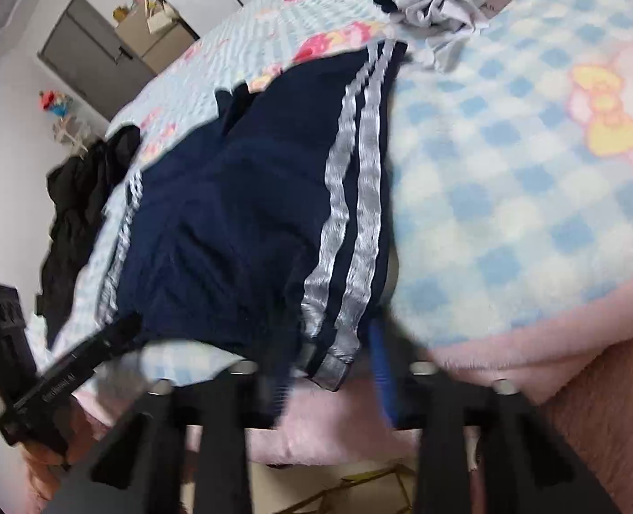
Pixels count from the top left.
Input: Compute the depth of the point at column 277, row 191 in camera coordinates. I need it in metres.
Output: It's roughly 0.153 m from the lens.
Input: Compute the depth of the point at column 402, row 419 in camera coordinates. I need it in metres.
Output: It's roughly 0.064 m from the lens.
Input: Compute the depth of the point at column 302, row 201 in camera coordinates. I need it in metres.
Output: It's roughly 0.139 m from the lens.
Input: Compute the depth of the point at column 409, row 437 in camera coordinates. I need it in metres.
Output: It's roughly 0.089 m from the lens.
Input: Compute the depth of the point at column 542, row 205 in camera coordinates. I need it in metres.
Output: It's roughly 0.075 m from the lens.
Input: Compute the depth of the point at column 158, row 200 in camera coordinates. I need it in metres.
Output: It's roughly 0.269 m from the lens.
